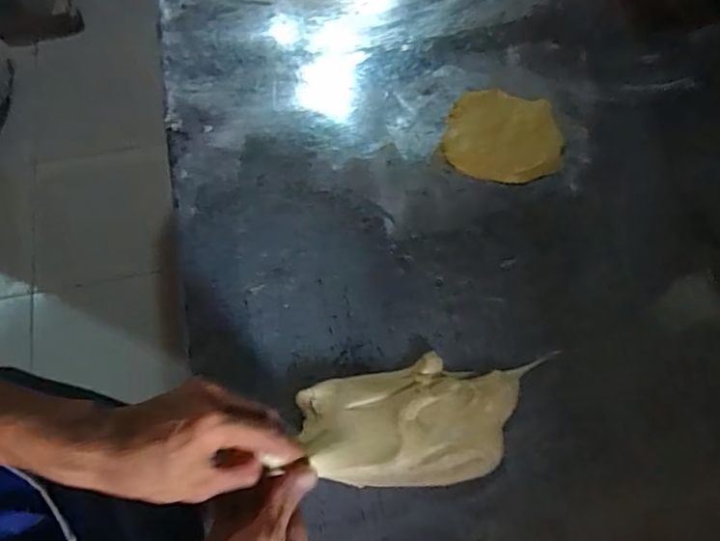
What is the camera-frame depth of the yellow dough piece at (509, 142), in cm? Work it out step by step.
Edges: (440, 140), (564, 140)
Real span across the line of sight ≈ 12.5 cm
Span in the image = 564 - 440 = 124 px
Focal length ≈ 550 px
Depth = focal length × real span / span in the image = 550 × 12.5 / 124 = 55.4 cm
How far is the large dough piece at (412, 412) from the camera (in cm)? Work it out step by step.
Edges: (298, 436), (558, 352)
Real span across the line of sight ≈ 22.2 cm
Span in the image = √((558 - 298)² + (436 - 352)²) = 273 px
Depth = focal length × real span / span in the image = 550 × 22.2 / 273 = 44.7 cm
